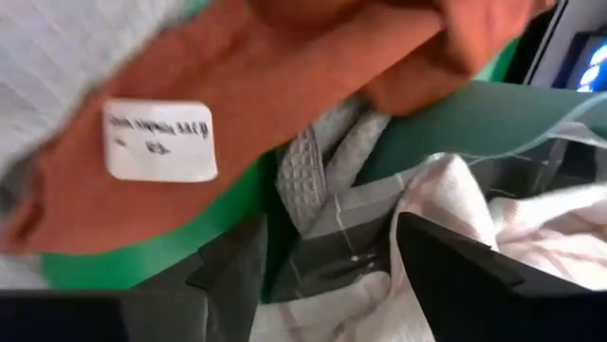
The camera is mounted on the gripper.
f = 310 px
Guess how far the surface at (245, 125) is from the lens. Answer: 124 mm.
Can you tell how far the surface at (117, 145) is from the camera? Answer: 124 mm.
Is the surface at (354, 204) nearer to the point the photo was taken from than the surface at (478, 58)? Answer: No.
